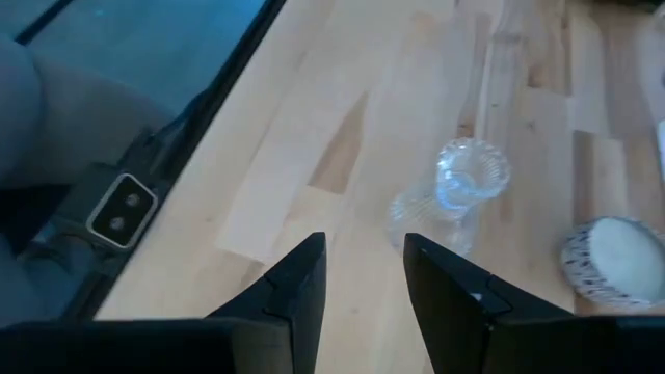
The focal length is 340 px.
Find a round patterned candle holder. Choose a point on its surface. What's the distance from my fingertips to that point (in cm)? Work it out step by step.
Where the fingertips would meet: at (372, 244), depth: about 10.9 cm
Round patterned candle holder: at (613, 256), depth: about 22.5 cm
Forward = object depth - fingertip depth = 22.5 - 10.9 = 11.6 cm
Right of the fingertips: about 17.4 cm
Down from the fingertips: about 2.8 cm
Distance = sqrt(forward^2 + right^2 + down^2) = sqrt(11.6^2 + 17.4^2 + 2.8^2) = 21.1 cm
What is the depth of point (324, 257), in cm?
9.1
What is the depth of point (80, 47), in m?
1.482
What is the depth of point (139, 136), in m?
0.249
